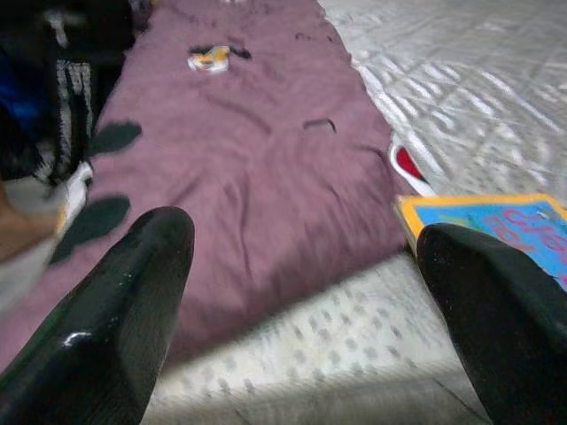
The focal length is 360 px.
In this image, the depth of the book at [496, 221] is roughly 37.0cm.
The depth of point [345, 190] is 33.1cm.
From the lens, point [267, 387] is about 26.3cm away.
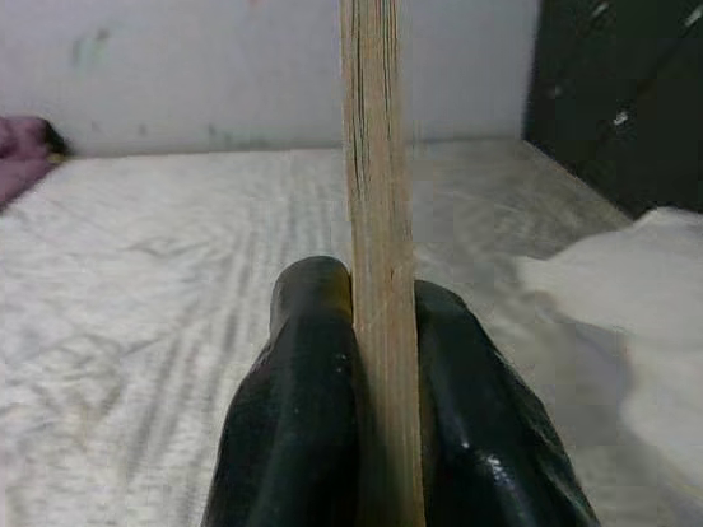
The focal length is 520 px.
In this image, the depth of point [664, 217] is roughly 69.6cm.
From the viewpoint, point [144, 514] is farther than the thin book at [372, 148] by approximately 39.2cm.
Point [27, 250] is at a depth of 93.1cm.
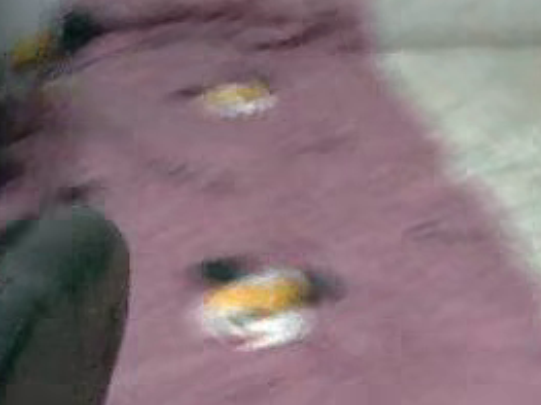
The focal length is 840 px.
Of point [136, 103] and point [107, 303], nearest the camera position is point [107, 303].
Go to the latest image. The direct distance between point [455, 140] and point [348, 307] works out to 44.5cm.
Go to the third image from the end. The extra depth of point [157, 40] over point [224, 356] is 49.6cm.
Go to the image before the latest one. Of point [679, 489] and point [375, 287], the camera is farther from point [679, 489].
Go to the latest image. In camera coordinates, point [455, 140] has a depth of 110.2cm.
